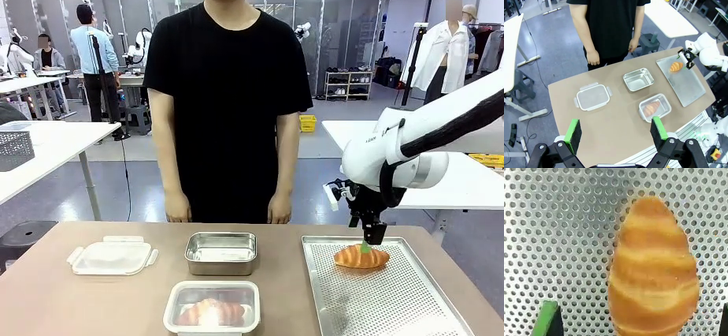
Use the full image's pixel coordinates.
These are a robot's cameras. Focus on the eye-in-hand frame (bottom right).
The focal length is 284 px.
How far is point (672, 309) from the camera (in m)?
0.19
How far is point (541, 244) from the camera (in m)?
0.21
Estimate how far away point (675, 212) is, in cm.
22.0
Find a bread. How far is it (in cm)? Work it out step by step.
Position in the image: (652, 278)
Edge pixels: (608, 283), (698, 280)
Apparent size = √((698 - 608)² + (283 - 280)²) = 90 px
Actual size ≈ 6.4 cm
Depth = focal length × actual size / apparent size = 284 × 6.4 / 90 = 20.2 cm
